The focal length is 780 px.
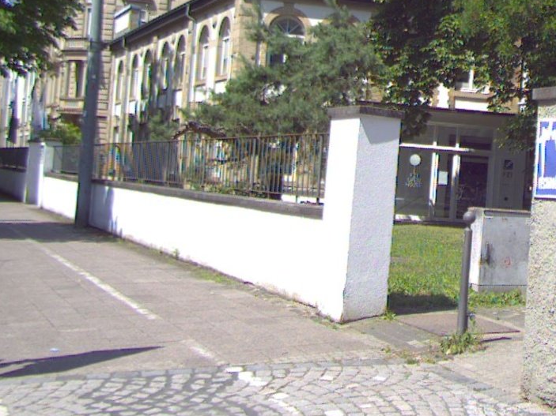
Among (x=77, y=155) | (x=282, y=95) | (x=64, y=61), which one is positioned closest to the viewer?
(x=77, y=155)

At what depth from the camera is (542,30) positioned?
44.0 ft

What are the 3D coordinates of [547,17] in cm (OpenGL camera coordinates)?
(468, 323, -1297)

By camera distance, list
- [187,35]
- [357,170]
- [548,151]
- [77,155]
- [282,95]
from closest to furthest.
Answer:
[548,151] → [357,170] → [77,155] → [282,95] → [187,35]

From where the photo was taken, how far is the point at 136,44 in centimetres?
4123

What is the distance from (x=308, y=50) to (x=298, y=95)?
1.75m

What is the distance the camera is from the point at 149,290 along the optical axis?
8855 mm

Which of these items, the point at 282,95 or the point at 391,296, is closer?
the point at 391,296

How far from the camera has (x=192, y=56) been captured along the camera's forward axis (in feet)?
108

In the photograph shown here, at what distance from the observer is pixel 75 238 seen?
14.1 meters

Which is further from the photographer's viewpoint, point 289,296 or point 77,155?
point 77,155

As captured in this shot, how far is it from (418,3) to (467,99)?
6237mm

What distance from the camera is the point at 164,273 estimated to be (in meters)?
10.2

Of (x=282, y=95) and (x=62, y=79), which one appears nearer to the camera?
(x=282, y=95)

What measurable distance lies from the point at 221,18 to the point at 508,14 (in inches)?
717

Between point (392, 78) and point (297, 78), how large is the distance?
2745mm

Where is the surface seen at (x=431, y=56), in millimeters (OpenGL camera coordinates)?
(4436, 4290, -22441)

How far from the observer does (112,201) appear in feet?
51.9

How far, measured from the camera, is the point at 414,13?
883 inches

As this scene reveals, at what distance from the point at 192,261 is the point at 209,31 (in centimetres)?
2137

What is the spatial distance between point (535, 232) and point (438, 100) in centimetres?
2386

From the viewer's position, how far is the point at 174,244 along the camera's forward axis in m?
12.1

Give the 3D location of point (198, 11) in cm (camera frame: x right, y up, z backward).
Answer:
(-301, 755, -3248)
